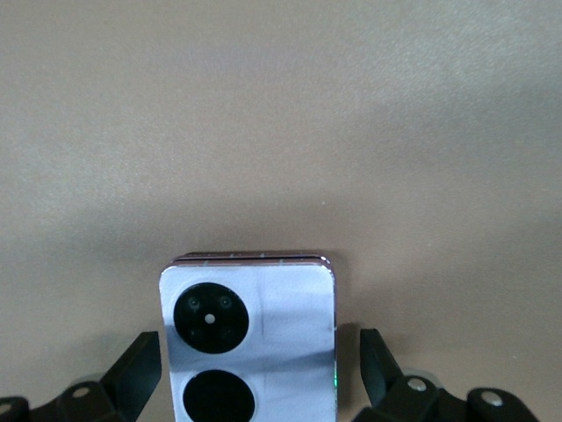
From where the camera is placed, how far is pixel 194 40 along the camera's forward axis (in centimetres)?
13.9

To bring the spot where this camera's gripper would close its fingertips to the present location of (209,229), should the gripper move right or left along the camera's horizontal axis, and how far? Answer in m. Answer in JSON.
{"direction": "left", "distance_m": 0.022}

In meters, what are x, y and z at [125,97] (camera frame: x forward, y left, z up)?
(0.144, 0.068, 0.049)

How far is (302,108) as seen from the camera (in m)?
0.14

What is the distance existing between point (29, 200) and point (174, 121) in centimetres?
7.9

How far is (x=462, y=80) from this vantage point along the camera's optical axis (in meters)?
0.13

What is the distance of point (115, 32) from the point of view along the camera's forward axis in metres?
0.14

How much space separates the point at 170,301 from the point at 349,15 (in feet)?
0.44

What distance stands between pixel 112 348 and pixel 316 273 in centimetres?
11.1

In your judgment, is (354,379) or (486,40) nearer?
(486,40)

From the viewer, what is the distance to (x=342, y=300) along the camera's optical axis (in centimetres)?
15.1

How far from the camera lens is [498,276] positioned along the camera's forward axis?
0.14m

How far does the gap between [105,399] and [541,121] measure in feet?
0.60

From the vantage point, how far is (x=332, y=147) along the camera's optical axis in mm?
141

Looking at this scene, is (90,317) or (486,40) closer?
(486,40)

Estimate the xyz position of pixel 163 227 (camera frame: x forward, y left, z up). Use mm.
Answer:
(152, 53, -7)

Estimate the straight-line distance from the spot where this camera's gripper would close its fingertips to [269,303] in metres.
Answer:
0.04

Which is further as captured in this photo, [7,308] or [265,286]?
[7,308]

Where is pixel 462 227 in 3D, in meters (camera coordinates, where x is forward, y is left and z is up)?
(0.142, -0.075, -0.006)

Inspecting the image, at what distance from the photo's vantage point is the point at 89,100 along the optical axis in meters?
0.15

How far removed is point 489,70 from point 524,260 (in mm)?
79

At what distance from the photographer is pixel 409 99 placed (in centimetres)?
13.5

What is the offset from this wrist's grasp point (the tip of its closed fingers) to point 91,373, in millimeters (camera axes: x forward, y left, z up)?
(5, 85, -21)

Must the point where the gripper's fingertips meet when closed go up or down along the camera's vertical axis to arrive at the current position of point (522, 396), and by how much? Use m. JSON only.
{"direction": "down", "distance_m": 0.023}

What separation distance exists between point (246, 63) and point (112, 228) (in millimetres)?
94
